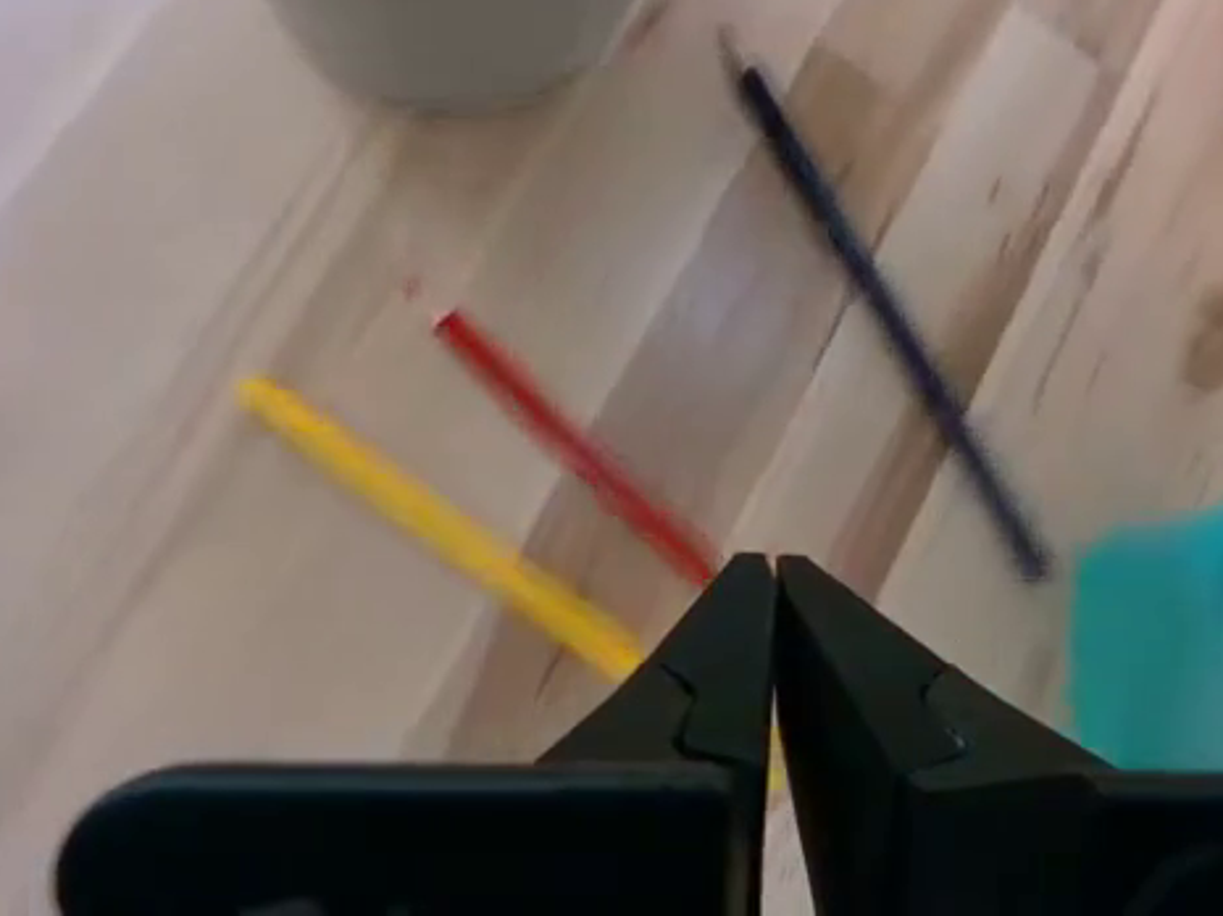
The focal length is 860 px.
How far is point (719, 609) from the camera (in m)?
0.09
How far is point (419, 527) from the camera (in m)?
0.20
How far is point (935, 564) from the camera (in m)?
0.23
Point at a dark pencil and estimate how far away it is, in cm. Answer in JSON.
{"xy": [798, 167], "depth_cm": 22.9}
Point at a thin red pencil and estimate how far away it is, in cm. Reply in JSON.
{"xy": [669, 535], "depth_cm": 21.5}
